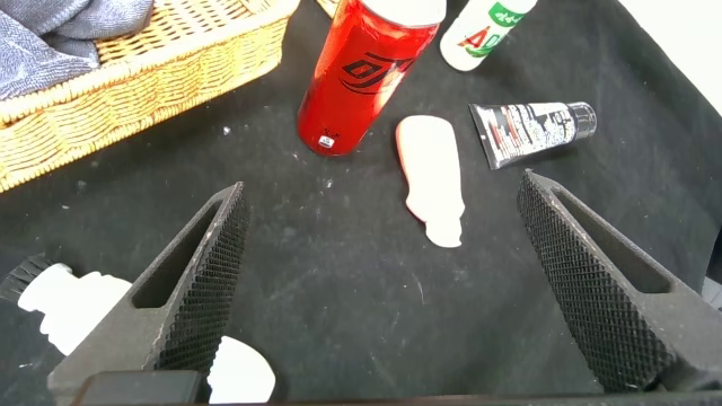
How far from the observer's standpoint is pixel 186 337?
0.075 metres

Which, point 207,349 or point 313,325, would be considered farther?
point 313,325

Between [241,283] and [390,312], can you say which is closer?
[241,283]

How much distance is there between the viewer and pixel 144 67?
209 mm

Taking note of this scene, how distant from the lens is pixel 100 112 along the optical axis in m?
0.218

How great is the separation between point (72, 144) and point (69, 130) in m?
0.015

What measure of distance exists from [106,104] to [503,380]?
33.9 centimetres

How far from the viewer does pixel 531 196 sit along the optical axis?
11.4cm

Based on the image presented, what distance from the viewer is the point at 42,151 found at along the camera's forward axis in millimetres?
211

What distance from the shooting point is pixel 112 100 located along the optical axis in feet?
0.715

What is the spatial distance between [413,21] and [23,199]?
252mm

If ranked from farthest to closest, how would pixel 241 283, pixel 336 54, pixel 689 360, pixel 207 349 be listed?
pixel 241 283 → pixel 336 54 → pixel 207 349 → pixel 689 360

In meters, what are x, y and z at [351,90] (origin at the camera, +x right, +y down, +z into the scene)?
(-0.002, -0.070, 0.231)

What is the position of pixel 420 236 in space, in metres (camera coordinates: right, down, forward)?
(0.056, 0.029, 0.307)

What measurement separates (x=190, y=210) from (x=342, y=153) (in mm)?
126

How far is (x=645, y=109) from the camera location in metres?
0.515

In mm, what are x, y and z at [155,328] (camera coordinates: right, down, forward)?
(-37, 24, 68)

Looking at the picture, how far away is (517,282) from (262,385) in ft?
0.770

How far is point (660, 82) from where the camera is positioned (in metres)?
0.556

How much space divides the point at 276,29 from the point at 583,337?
271mm

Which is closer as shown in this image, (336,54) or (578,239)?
(578,239)

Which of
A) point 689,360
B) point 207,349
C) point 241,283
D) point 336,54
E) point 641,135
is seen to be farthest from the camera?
point 641,135

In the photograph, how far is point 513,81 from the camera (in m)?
0.431
